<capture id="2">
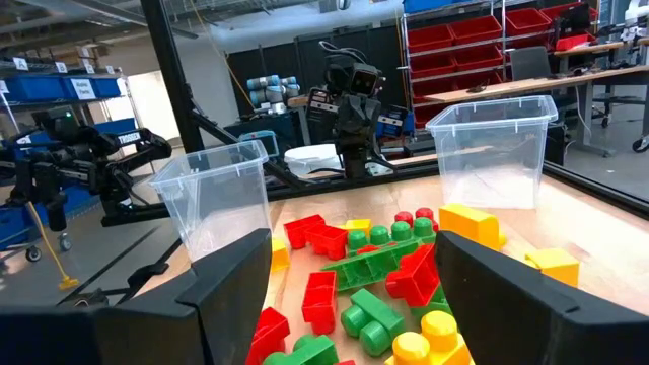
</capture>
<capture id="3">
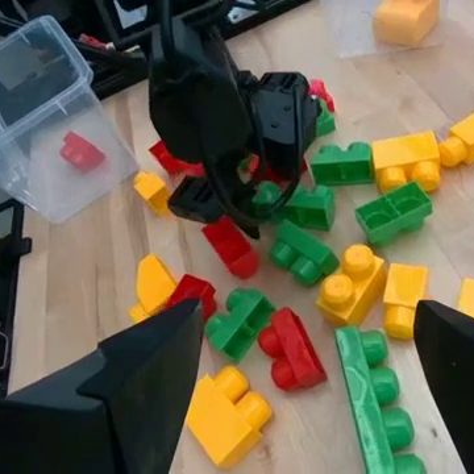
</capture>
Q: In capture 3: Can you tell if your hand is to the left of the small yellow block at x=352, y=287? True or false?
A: True
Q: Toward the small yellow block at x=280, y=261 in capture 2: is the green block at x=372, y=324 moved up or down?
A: up
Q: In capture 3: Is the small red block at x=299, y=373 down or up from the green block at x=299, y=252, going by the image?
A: down
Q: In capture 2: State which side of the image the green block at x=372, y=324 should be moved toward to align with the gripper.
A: left
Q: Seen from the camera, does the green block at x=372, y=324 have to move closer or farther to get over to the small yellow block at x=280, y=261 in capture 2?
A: farther
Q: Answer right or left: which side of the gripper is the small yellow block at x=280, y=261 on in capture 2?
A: left
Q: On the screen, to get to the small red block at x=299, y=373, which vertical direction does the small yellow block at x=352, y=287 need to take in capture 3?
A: down
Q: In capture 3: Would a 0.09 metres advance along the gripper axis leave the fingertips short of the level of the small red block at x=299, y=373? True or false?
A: True
